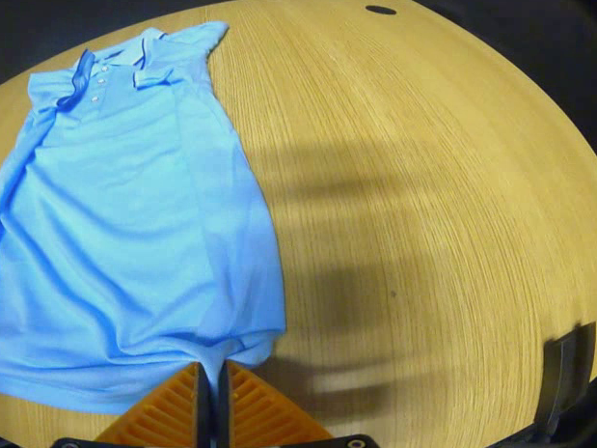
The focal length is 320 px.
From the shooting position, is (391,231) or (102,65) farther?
(102,65)

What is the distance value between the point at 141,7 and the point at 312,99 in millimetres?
476

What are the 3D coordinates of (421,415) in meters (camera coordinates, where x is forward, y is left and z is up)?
(0.134, -0.081, -0.116)

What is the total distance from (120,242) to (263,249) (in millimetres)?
100

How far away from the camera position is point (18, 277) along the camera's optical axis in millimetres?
161

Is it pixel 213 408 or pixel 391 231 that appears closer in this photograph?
pixel 213 408

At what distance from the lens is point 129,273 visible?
0.17 metres

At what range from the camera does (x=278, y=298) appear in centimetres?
16.7

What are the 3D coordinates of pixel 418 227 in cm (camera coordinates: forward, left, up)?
(19.3, -7.9, -0.2)

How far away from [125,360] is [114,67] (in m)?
0.41

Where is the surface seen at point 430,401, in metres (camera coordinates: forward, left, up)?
(0.139, -0.085, -0.108)

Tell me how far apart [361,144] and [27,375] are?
1.004 feet

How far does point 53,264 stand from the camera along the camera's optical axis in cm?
17.1

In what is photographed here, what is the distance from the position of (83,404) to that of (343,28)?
0.52 m

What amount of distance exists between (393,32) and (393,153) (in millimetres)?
272

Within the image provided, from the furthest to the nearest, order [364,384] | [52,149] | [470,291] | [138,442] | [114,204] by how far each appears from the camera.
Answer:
[52,149] > [114,204] > [470,291] > [364,384] > [138,442]

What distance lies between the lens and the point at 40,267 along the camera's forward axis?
0.16m

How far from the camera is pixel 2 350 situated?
0.13 meters

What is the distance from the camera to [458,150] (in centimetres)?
22.7

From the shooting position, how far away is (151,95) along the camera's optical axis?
10.62 inches

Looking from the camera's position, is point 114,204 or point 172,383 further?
point 114,204

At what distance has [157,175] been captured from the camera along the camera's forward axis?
8.48 inches

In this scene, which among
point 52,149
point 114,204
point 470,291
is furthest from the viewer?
point 52,149
